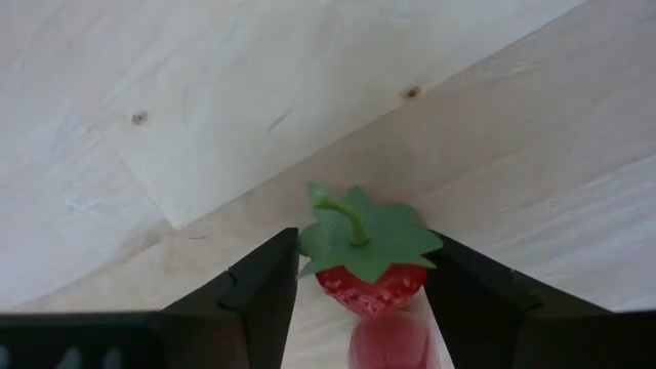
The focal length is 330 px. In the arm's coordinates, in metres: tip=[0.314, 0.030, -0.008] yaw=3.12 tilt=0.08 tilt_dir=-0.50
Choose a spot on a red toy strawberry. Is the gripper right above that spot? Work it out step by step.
Red toy strawberry: at (365, 244)
Where the gripper would land: (361, 245)
Offset right in the image ≈ 0.001 m
Offset up in the image ≈ 0.009 m
Image right, in the arm's axes = (cos(yaw), sin(yaw)) = (cos(3.12), sin(3.12)) = (-1.000, 0.022)
Image up, in the arm's axes = (-sin(yaw), cos(yaw)) = (-0.022, -1.000)
Move = offset right × image right + offset up × image up = 0.001 × (-1.000, 0.022) + 0.009 × (-0.022, -1.000) = (-0.001, -0.009) m
New position = tip + move = (0.314, 0.030) + (-0.001, -0.009) = (0.313, 0.021) m
Distance to move = √((-0.001)² + (-0.009)²) = 0.009 m
Lined up (within 0.02 m)? 0.009 < 0.02, so yes
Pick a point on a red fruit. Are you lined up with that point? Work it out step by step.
Red fruit: at (372, 298)
Where the gripper would land: (361, 245)
Offset right in the image ≈ 0.003 m
Offset up in the image ≈ -0.006 m
Image right, in the arm's axes = (cos(yaw), sin(yaw)) = (cos(3.12), sin(3.12)) = (-1.000, 0.022)
Image up, in the arm's axes = (-sin(yaw), cos(yaw)) = (-0.022, -1.000)
Move = offset right × image right + offset up × image up = 0.003 × (-1.000, 0.022) + (-0.006) × (-0.022, -1.000) = (-0.003, 0.006) m
New position = tip + move = (0.314, 0.030) + (-0.003, 0.006) = (0.311, 0.036) m
Distance to move = √((-0.003)² + 0.006²) = 0.007 m
Lined up (within 0.02 m)? 0.007 < 0.02, so yes
